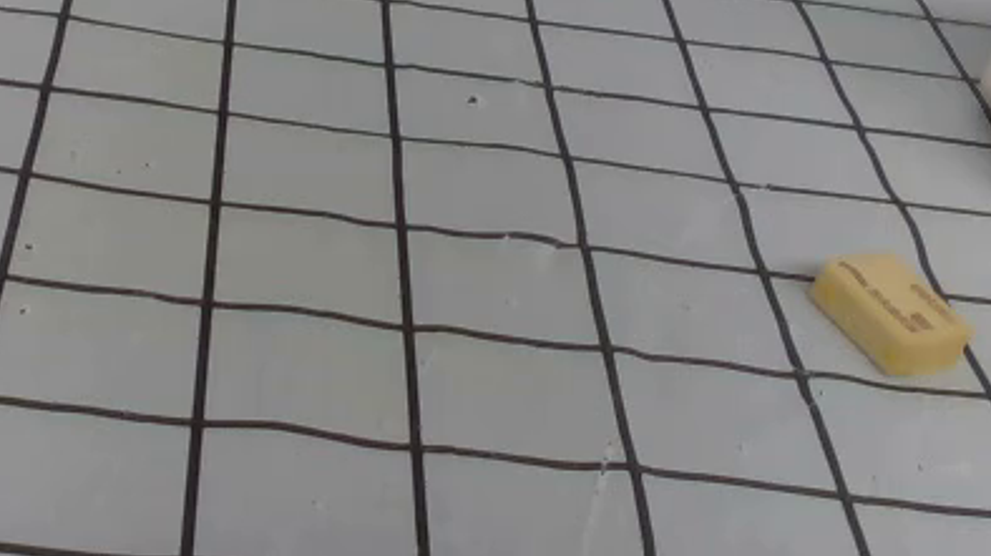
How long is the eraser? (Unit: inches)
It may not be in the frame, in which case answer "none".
Approximately 1.7 in.
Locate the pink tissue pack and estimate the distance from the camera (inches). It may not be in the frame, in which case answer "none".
none
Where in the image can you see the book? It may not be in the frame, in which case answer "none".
none
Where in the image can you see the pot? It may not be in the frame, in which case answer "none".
none
